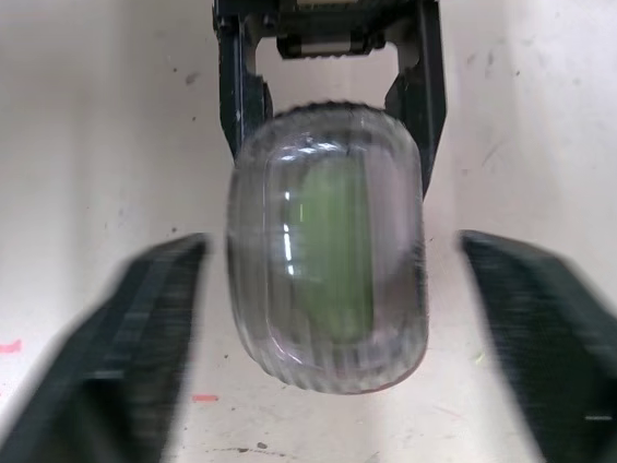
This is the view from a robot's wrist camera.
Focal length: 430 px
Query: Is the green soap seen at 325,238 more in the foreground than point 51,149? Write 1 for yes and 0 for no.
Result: 1
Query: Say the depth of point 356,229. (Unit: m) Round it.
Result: 0.09 m.
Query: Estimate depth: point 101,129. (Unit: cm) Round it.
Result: 20 cm.
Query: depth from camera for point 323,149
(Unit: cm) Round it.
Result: 9 cm.
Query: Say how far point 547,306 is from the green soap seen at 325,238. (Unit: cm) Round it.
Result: 4 cm.
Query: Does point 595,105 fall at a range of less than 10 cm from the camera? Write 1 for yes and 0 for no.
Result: 0
